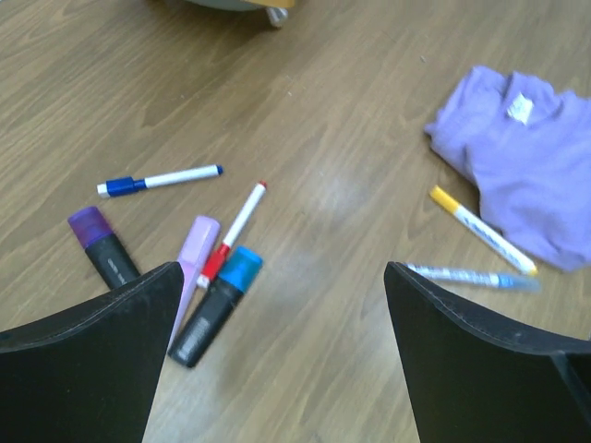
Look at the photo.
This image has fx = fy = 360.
**What distance separates the spot at pixel (x=432, y=130) from the camera in cm?**
37.8cm

**Give the depth of the spot at pixel (x=557, y=97) relative to the camera. [cm]**
38.1cm

**distance camera the spot at pixel (x=141, y=106)
[cm]**
37.2cm

**What is the direct line distance between the spot at pixel (x=432, y=130) and the spot at pixel (x=291, y=182) in cm?**
16.0cm

**In this picture, how far from the camera is the spot at pixel (x=209, y=70) in cm?**
39.6cm

**camera to the spot at pixel (x=282, y=197) distance pls
[cm]**
35.0cm

**What is the direct line distance between the spot at pixel (x=282, y=197) and the spot at pixel (x=34, y=367) in cm?**
28.9cm

**am i right that the spot at pixel (x=291, y=182) is further from camera than the spot at pixel (x=34, y=367)**
yes

